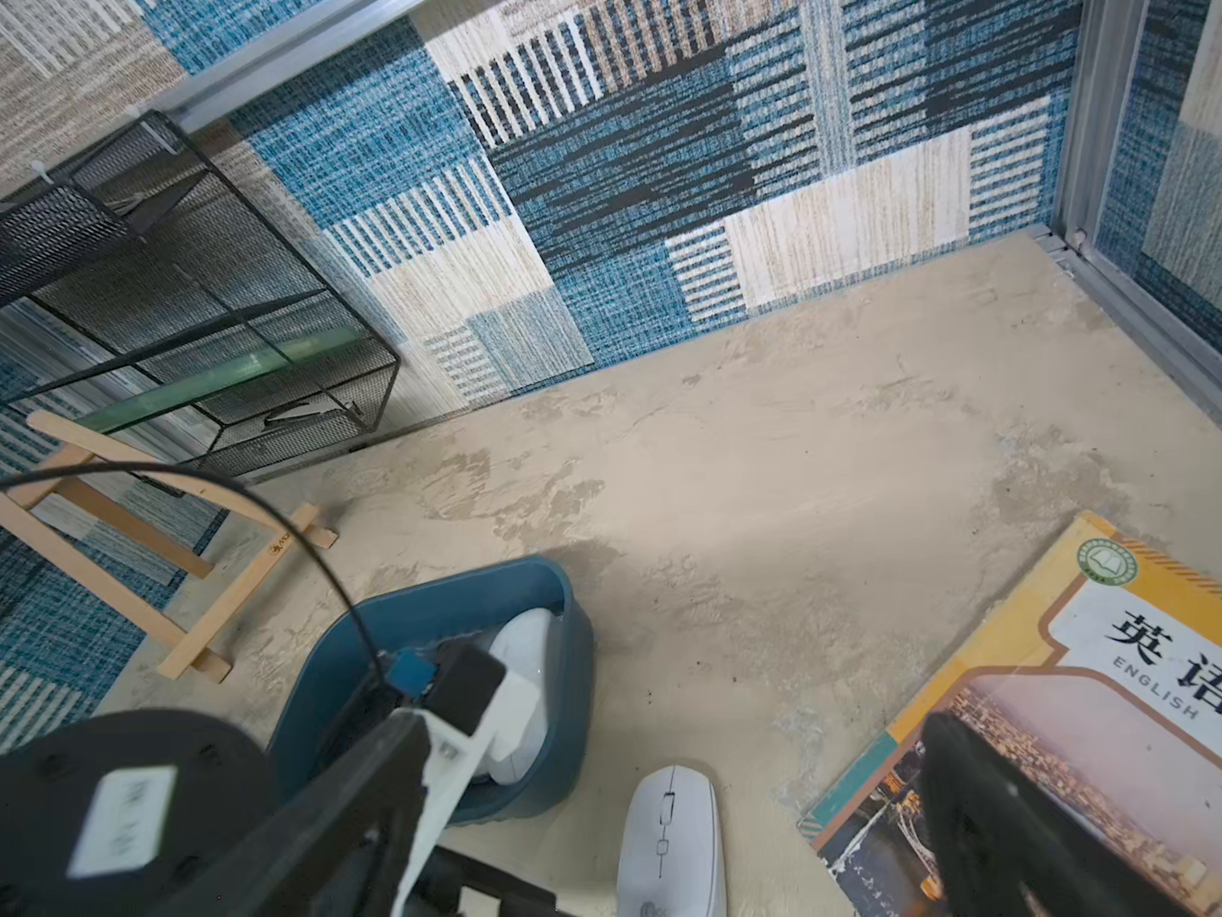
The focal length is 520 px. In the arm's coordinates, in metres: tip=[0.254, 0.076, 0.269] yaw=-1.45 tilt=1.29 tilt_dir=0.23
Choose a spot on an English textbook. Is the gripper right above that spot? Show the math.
English textbook: pixel (1139, 714)
Spot straight below the gripper: below the picture
Gap right in the picture: about 0.166 m
Gap up in the picture: about 0.075 m
Picture right, in the arm's axes = (cos(yaw), sin(yaw)) = (cos(-1.45), sin(-1.45)) = (0.121, -0.993)
Picture up, in the arm's axes = (-sin(yaw), cos(yaw)) = (0.993, 0.121)
Move = gap right * picture right + gap up * picture up = 0.166 * (0.121, -0.993) + 0.075 * (0.993, 0.121) = (0.095, -0.156) m
Goal = tip + move = (0.254, 0.076) + (0.095, -0.156) = (0.349, -0.080) m
Length of the move = sqrt(0.095^2 + (-0.156)^2) = 0.183 m
Lined up (within 0.02 m)? 0.183 >= 0.02, so no
